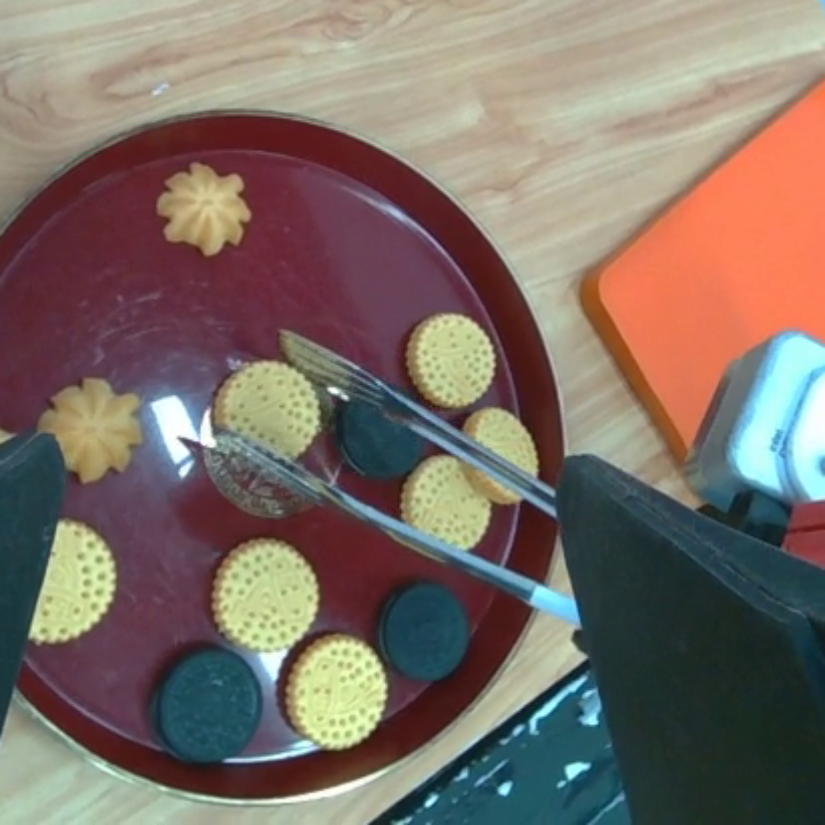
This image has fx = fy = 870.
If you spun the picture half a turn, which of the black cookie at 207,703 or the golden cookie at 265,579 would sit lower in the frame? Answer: the golden cookie
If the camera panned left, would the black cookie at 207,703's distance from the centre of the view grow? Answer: no
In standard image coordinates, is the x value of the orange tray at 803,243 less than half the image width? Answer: no
